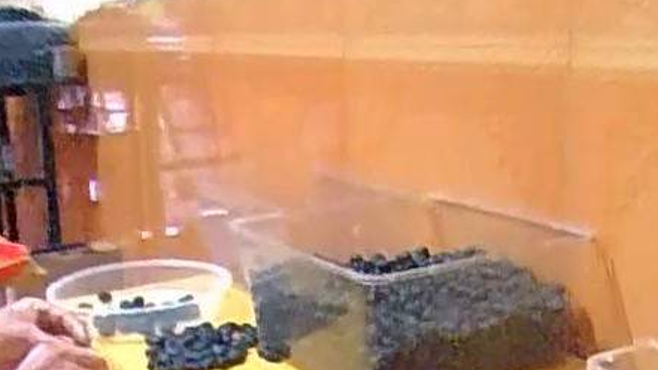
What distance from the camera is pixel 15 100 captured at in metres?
2.37

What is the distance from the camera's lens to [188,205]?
2.87 metres

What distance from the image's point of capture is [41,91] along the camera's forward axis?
92.34 inches

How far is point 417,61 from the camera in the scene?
1.17m

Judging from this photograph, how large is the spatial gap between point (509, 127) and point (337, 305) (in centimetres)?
39.3

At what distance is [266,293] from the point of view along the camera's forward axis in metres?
1.05

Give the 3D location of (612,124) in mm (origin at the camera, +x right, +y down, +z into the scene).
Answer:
(335, -71, 1123)

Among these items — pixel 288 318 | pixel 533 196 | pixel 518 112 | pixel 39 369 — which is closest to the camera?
pixel 39 369

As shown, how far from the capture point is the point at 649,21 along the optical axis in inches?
39.94

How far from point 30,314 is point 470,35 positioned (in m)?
0.57

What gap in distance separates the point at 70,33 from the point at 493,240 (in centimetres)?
153.7

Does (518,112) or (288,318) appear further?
(518,112)

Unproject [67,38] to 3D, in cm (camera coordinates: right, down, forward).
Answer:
(-62.1, -34.9, 229.1)

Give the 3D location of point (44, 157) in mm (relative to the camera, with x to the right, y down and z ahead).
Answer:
(-738, -71, 2491)

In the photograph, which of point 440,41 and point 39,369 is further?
point 440,41

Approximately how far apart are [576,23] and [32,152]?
173.9 centimetres

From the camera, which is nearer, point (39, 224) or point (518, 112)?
point (518, 112)

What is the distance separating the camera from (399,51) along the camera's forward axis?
3.896 feet

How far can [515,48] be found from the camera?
3.517 feet

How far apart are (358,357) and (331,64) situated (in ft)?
1.60

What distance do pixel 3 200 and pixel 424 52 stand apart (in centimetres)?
159.0

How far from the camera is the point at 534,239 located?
3.377 feet

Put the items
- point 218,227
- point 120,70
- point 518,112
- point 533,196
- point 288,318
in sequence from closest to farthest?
point 288,318, point 518,112, point 533,196, point 218,227, point 120,70
